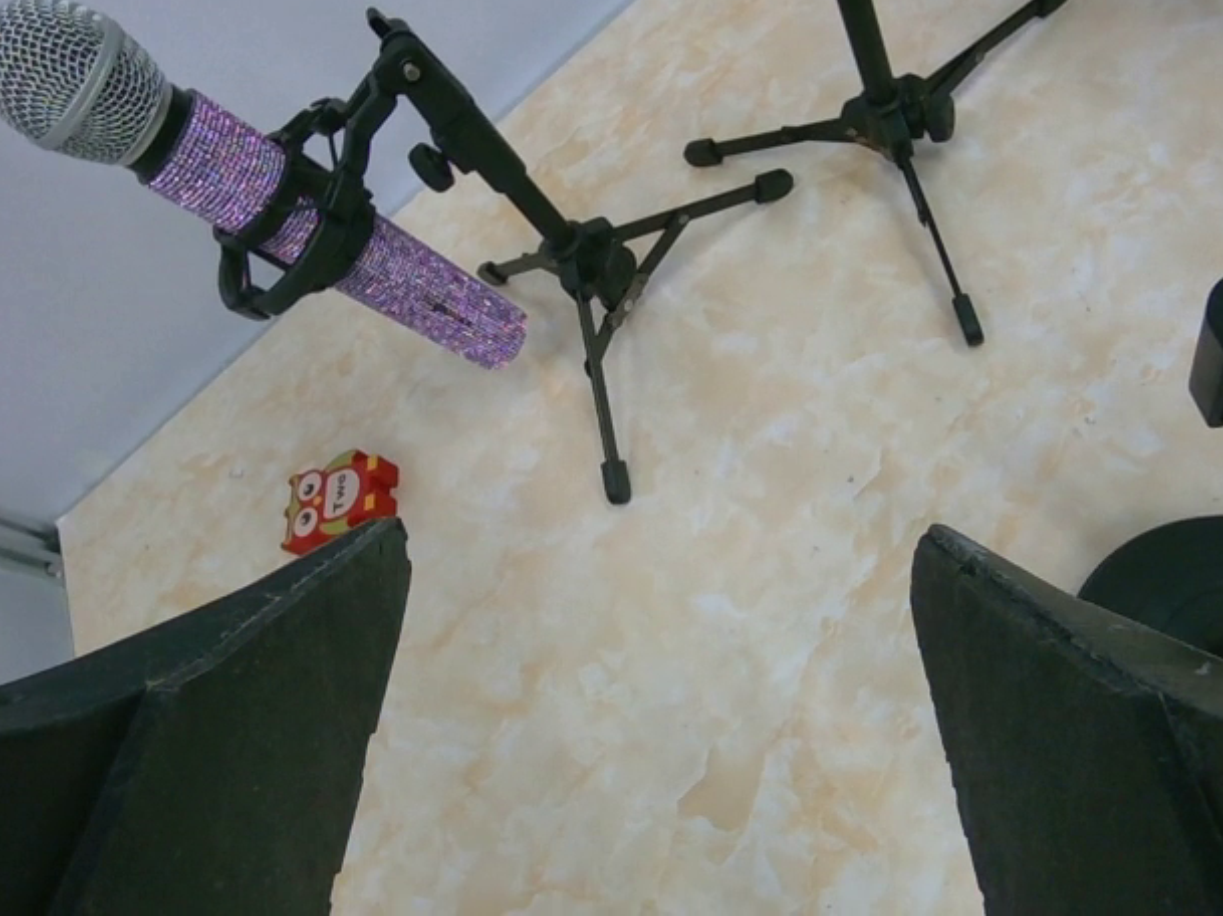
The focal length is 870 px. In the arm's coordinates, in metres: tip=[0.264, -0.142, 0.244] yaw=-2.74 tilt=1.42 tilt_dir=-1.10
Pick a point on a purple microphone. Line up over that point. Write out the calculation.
Purple microphone: at (77, 87)
Where the gripper would land: (916, 762)
Error right in the picture ≈ -0.188 m
Error up in the picture ≈ 0.182 m
Picture right, in the arm's axes = (cos(yaw), sin(yaw)) = (cos(-2.74), sin(-2.74)) = (-0.920, -0.391)
Picture up, in the arm's axes = (-sin(yaw), cos(yaw)) = (0.391, -0.920)
Move = error right × picture right + error up × picture up = -0.188 × (-0.920, -0.391) + 0.182 × (0.391, -0.920) = (0.244, -0.094) m
Goal = tip + move = (0.264, -0.142) + (0.244, -0.094) = (0.508, -0.236) m
Length of the move = √(0.244² + (-0.094)²) = 0.261 m
Lined up before moving (within 0.02 m)? 0.261 ≥ 0.02, so no
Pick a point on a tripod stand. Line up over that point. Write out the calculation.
Tripod stand: at (900, 113)
Where the gripper would land: (916, 762)
Error right in the picture ≈ 0.047 m
Error up in the picture ≈ 0.281 m
Picture right, in the arm's axes = (cos(yaw), sin(yaw)) = (cos(-2.74), sin(-2.74)) = (-0.920, -0.391)
Picture up, in the arm's axes = (-sin(yaw), cos(yaw)) = (0.391, -0.920)
Move = error right × picture right + error up × picture up = 0.047 × (-0.920, -0.391) + 0.281 × (0.391, -0.920) = (0.067, -0.277) m
Goal = tip + move = (0.264, -0.142) + (0.067, -0.277) = (0.331, -0.419) m
Length of the move = √(0.067² + (-0.277)²) = 0.285 m
Lined up before moving (within 0.02 m)? 0.285 ≥ 0.02, so no
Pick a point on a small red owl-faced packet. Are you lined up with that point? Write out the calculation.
Small red owl-faced packet: at (338, 493)
Where the gripper would land: (916, 762)
Error right in the picture ≈ -0.298 m
Error up in the picture ≈ 0.167 m
Picture right, in the arm's axes = (cos(yaw), sin(yaw)) = (cos(-2.74), sin(-2.74)) = (-0.920, -0.391)
Picture up, in the arm's axes = (-sin(yaw), cos(yaw)) = (0.391, -0.920)
Move = error right × picture right + error up × picture up = -0.298 × (-0.920, -0.391) + 0.167 × (0.391, -0.920) = (0.339, -0.037) m
Goal = tip + move = (0.264, -0.142) + (0.339, -0.037) = (0.603, -0.179) m
Length of the move = √(0.339² + (-0.037)²) = 0.341 m
Lined up (within 0.02 m)? 0.341 ≥ 0.02, so no
